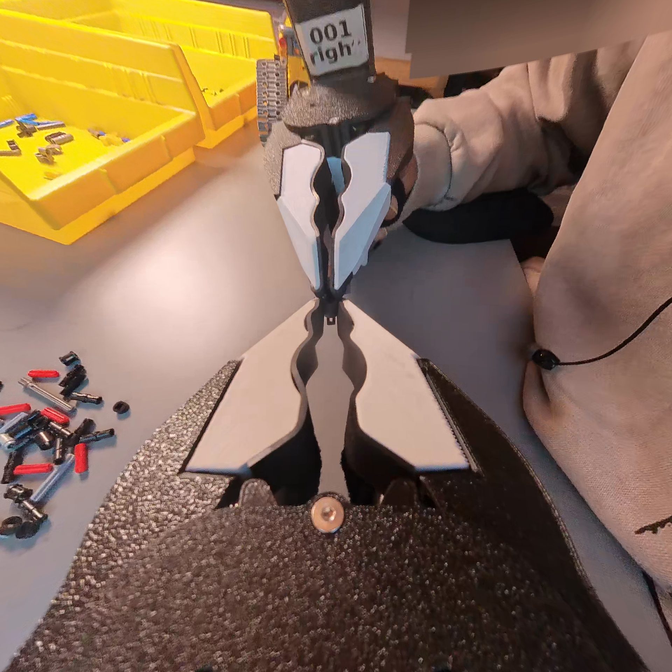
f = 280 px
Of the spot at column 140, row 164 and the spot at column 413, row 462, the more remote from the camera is the spot at column 140, row 164.
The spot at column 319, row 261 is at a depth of 13.6 centimeters.
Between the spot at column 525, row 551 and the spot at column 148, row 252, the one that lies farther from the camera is the spot at column 148, row 252.
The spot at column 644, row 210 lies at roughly 16.2 centimeters from the camera.
